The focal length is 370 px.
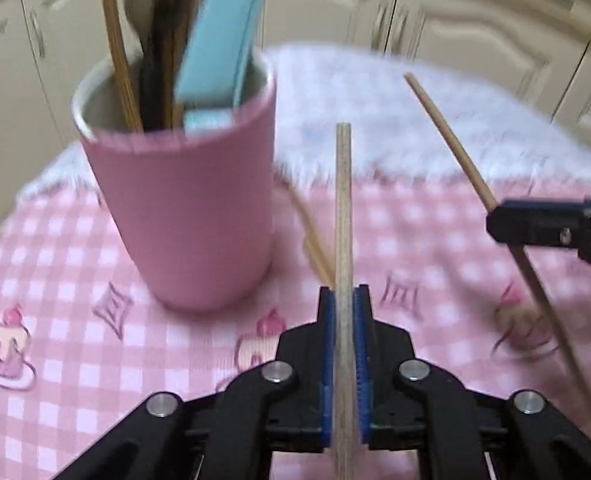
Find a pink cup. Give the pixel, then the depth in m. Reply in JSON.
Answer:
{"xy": [184, 200], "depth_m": 0.124}

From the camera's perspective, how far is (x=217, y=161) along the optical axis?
118 millimetres

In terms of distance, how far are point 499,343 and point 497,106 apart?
263 millimetres

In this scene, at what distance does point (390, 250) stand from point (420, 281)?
2.7 cm

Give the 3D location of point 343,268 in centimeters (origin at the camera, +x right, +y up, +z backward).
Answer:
(1.7, -1.0, -13.1)

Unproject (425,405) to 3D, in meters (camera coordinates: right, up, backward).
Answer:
(0.026, -0.035, -0.069)

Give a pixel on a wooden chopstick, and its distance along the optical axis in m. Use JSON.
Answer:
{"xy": [343, 212], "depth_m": 0.143}

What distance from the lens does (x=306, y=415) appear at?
68mm

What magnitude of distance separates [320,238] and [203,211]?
0.102 metres

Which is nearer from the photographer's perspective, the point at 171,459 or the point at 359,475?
the point at 171,459

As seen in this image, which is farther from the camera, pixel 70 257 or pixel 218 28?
pixel 70 257

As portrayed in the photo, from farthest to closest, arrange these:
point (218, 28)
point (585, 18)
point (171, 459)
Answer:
1. point (585, 18)
2. point (218, 28)
3. point (171, 459)

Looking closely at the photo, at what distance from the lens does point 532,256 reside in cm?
21.8

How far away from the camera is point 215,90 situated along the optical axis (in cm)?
14.7

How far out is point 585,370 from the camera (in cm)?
16.5

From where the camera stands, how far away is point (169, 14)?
135mm

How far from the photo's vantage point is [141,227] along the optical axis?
13.5cm

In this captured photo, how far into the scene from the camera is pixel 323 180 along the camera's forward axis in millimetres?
248

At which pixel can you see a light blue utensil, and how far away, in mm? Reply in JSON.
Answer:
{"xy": [229, 7], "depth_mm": 133}

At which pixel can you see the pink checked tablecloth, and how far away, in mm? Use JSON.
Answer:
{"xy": [54, 344], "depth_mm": 168}

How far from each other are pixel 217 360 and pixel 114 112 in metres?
0.124
